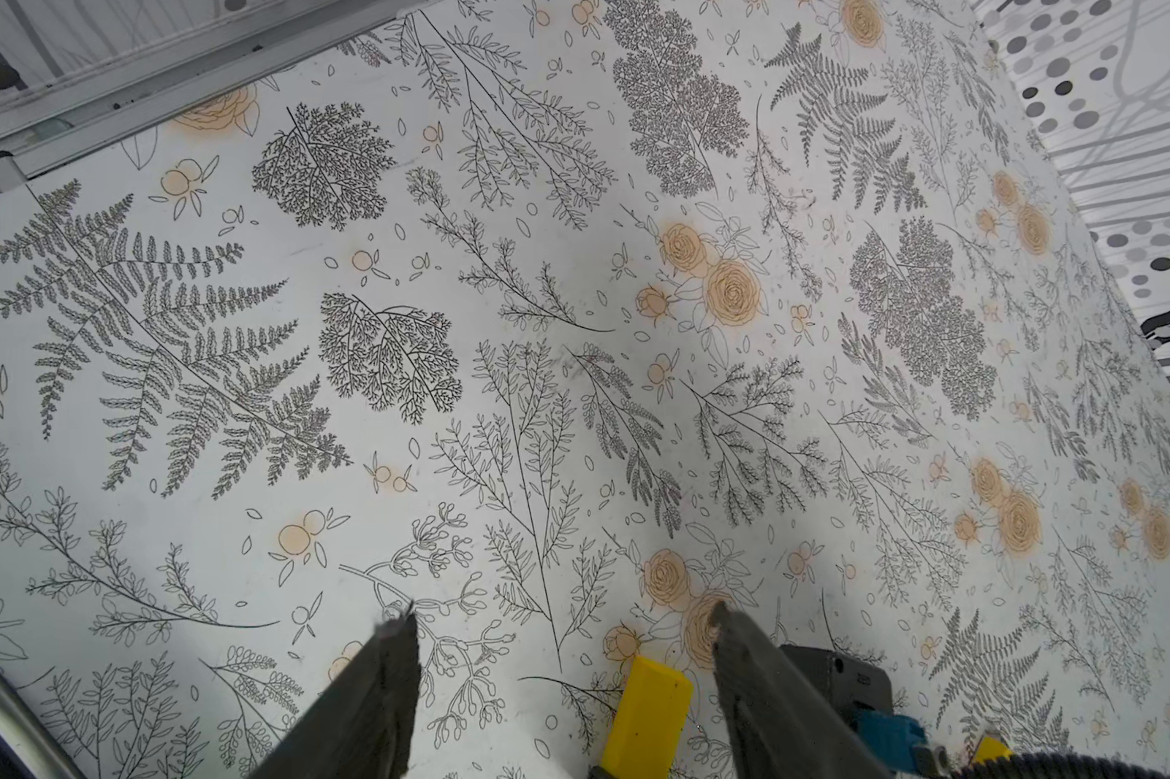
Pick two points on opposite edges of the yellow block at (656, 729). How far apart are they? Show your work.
True span ≈ 3.1 cm
Opposite edges: (615, 717), (679, 737)
Span in pixels = sqrt((679 - 615)^2 + (737 - 717)^2) = 67 px
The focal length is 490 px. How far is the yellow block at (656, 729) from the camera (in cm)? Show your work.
Distance = focal length * true span / span in pixels = 490 * 3.1 / 67 = 22.7 cm
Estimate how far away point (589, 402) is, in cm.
26.8
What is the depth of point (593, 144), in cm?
28.8
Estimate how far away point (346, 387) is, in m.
0.23
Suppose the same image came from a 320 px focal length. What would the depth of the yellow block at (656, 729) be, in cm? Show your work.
Distance = focal length * true span / span in pixels = 320 * 3.1 / 67 = 14.8 cm
